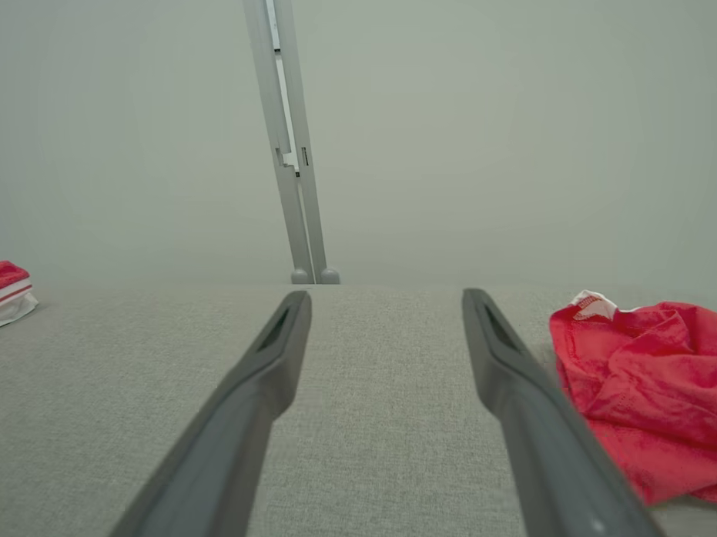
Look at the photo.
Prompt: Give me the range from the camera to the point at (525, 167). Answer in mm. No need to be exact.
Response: 693

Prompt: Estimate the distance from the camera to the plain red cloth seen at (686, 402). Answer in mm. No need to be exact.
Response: 208

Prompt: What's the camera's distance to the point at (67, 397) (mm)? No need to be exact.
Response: 334

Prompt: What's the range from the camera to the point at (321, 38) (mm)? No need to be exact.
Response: 664

